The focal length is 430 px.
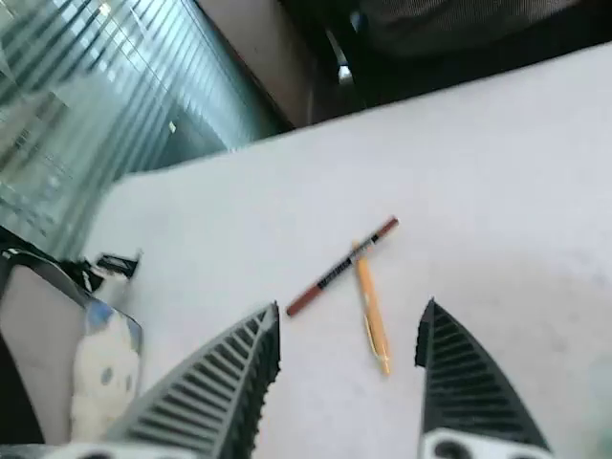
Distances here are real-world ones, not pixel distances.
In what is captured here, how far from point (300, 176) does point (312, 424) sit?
11.04 inches

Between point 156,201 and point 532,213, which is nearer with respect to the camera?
point 532,213

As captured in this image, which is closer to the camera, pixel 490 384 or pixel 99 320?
pixel 490 384

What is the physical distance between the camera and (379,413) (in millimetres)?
339

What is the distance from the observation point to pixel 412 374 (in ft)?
1.114

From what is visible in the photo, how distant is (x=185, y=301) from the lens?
49.5 cm

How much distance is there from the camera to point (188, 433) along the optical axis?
0.258 ft

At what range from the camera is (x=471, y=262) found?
36.8cm

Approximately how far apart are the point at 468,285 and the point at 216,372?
0.306m

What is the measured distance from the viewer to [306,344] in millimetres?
399

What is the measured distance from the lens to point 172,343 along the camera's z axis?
0.470 meters

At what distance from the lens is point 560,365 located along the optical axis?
0.982 ft

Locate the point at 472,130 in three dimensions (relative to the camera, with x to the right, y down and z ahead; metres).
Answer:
(0.173, -0.105, 0.451)

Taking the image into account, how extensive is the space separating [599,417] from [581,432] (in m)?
0.015

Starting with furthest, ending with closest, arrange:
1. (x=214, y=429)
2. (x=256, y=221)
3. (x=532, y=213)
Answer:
(x=256, y=221), (x=532, y=213), (x=214, y=429)

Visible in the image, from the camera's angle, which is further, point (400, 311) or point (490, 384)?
point (400, 311)

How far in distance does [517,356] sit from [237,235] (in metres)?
0.319

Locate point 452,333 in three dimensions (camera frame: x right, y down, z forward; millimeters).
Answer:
(38, 26, 113)

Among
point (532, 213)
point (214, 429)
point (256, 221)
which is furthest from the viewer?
point (256, 221)

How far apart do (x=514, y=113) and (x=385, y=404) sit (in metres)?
0.313

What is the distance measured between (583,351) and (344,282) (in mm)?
195

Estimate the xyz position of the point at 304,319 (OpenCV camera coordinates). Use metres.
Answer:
(-0.002, 0.084, 0.412)

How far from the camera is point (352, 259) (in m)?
0.415
